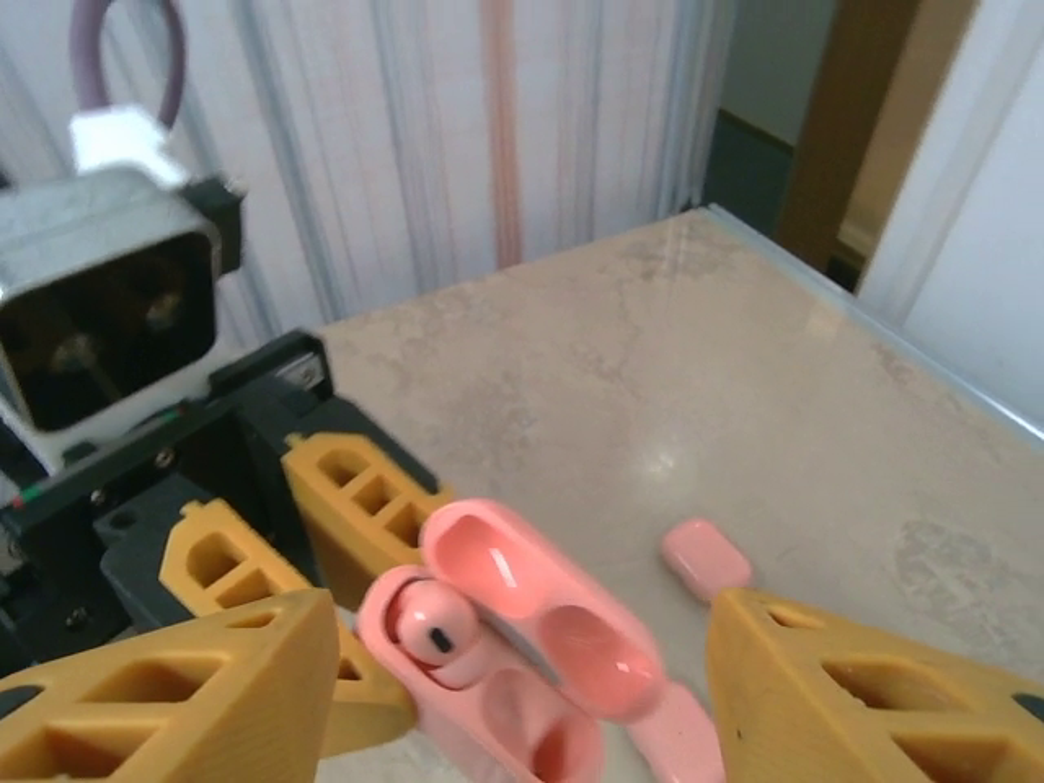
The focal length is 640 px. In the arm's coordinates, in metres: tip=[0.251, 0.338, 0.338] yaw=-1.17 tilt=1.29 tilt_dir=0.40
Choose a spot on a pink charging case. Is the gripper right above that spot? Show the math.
Pink charging case: pixel (506, 726)
Spot straight below the gripper: (526, 744)
Error right in the picture ≈ -0.004 m
Error up in the picture ≈ 0.003 m
Picture right, in the arm's axes = (cos(yaw), sin(yaw)) = (cos(-1.17), sin(-1.17)) = (0.390, -0.921)
Picture up, in the arm's axes = (-sin(yaw), cos(yaw)) = (0.921, 0.390)
Move = error right × picture right + error up × picture up = -0.004 × (0.390, -0.921) + 0.003 × (0.921, 0.390) = (0.001, 0.005) m
Goal = tip + move = (0.251, 0.338) + (0.001, 0.005) = (0.252, 0.343) m
Distance to move = √(0.001² + 0.005²) = 0.005 m
Lined up (within 0.02 m)? 0.005 < 0.02, so yes
